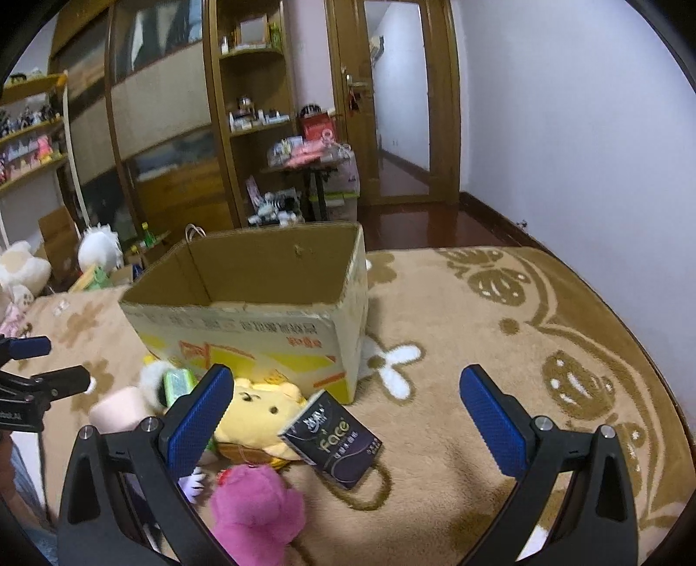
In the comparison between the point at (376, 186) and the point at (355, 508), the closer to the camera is the point at (355, 508).
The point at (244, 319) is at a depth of 17.6 cm.
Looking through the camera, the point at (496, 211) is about 153.9 cm away.
